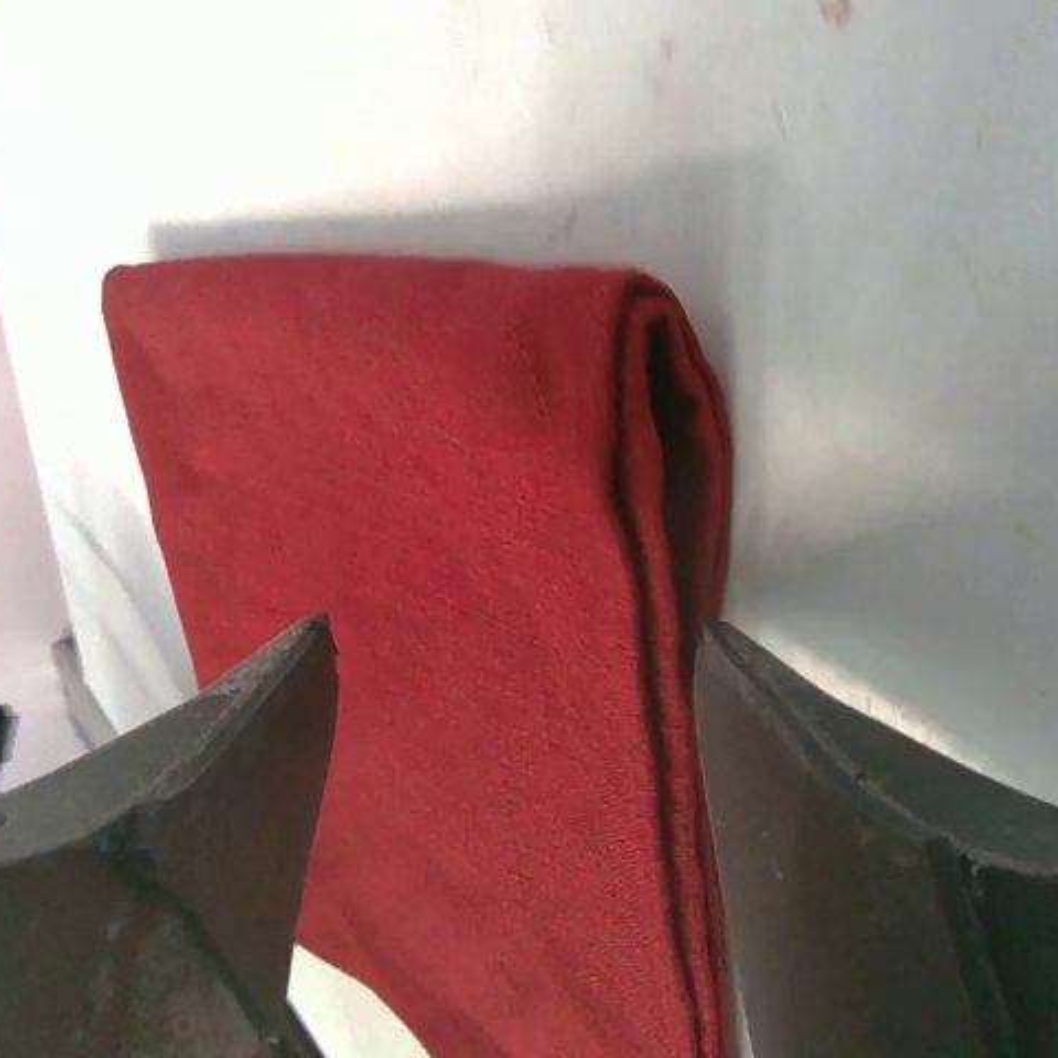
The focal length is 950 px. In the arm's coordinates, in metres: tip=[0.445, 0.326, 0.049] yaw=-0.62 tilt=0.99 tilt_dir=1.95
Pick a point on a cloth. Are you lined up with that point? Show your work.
Cloth: at (435, 435)
Spot straight below the gripper: (615, 597)
Error right in the image ≈ -0.053 m
Error up in the image ≈ 0.015 m
Image right, in the arm's axes = (cos(yaw), sin(yaw)) = (cos(-0.62), sin(-0.62)) = (0.814, -0.581)
Image up, in the arm's axes = (-sin(yaw), cos(yaw)) = (0.581, 0.814)
Move = error right × image right + error up × image up = -0.053 × (0.814, -0.581) + 0.015 × (0.581, 0.814) = (-0.034, 0.043) m
New position = tip + move = (0.445, 0.326) + (-0.034, 0.043) = (0.411, 0.369) m
Length of the move = √((-0.034)² + 0.043²) = 0.055 m
Lined up (within 0.02 m)? 0.055 ≥ 0.02, so no
